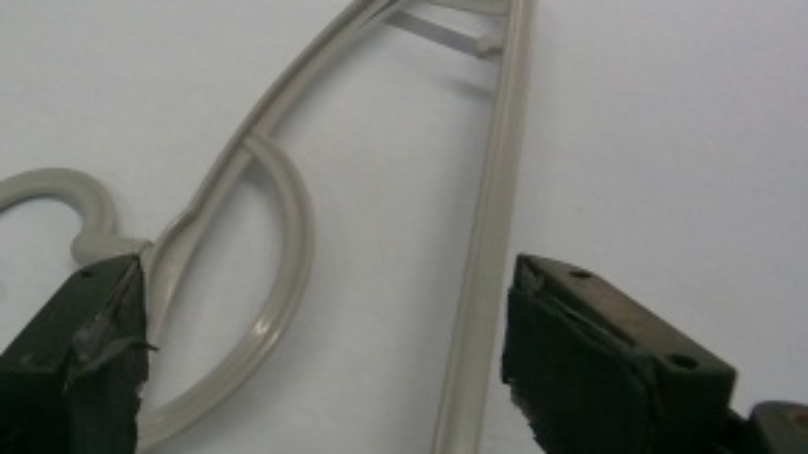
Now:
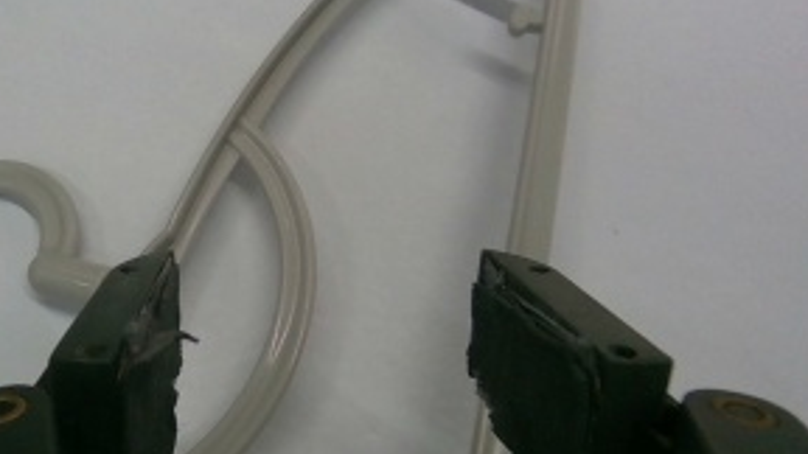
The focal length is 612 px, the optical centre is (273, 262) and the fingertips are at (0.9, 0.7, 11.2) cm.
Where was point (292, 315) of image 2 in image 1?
[288, 286]
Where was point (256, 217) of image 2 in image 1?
[265, 206]
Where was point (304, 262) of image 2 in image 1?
[304, 240]
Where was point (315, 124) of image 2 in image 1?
[316, 137]
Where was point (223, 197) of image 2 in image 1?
[237, 189]
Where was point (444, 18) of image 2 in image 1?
[424, 56]
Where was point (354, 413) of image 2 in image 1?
[350, 359]
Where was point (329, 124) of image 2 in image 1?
[328, 133]
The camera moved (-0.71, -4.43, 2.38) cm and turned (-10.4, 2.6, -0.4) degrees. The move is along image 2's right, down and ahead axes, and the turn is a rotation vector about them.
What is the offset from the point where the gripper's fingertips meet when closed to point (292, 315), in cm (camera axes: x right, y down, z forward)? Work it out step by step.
Same point in image 1: (288, 286)
Lens distortion: small
With the camera's turn undone = (288, 286) rotated by (10.4, -2.6, 0.4) degrees = (260, 174)
Disparity in y = 174 − 315 = -141 px
Pixels from centre = 174 − 262 = -88 px
Depth = (focal length × move down − pixels from centre × move ahead) / disparity = (612 × (-4.43) − (-88) × 2.38) / (-141) = (-2711.16 − (-209.44)) / (-141) = -2501.72 / (-141) = 17.7 cm
Right of the camera = (x − centre x) × depth / focal length = (292 − 273) × 17.7 / 612 = 0.5 cm
Down from the camera = (y − centre y) × depth / focal length = (315 − 262) × 17.7 / 612 = 1.5 cm
Offset = (right, down, depth) − fingertips = (0.5, 1.5, 17.7) − (0.9, 0.7, 11.2) = (-0.4, 0.8, 6.5) cm
Is that point where the fingertips would close? no
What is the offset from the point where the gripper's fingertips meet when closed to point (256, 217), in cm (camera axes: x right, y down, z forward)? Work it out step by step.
Same point in image 1: (265, 206)
Lens distortion: small
With the camera's turn undone = (265, 206) rotated by (10.4, -2.6, 0.4) degrees = (237, 90)
Disparity in y = 90 − 217 = -127 px
Pixels from centre = 90 − 262 = -172 px
Depth = (focal length × move down − pixels from centre × move ahead) / disparity = (612 × (-4.43) − (-172) × 2.38) / (-127) = (-2711.16 − (-409.36)) / (-127) = -2301.8 / (-127) = 18.1 cm
Right of the camera = (x − centre x) × depth / focal length = (256 − 273) × 18.1 / 612 = -0.5 cm
Down from the camera = (y − centre y) × depth / focal length = (217 − 262) × 18.1 / 612 = -1.3 cm
Offset = (right, down, depth) − fingertips = (-0.5, -1.3, 18.1) − (0.9, 0.7, 11.2) = (-1.4, -2.0, 6.9) cm
Is that point where the fingertips would close? no
